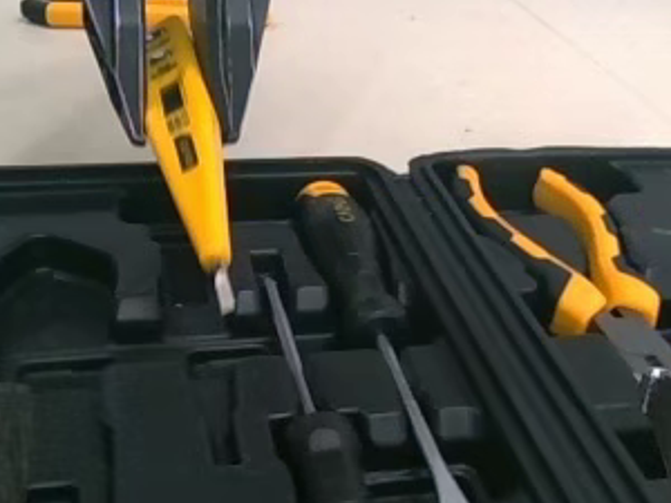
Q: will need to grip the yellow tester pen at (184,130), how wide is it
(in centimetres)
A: 1.7
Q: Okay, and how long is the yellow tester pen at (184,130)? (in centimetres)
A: 7.2
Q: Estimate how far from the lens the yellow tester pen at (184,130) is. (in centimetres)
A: 24.2
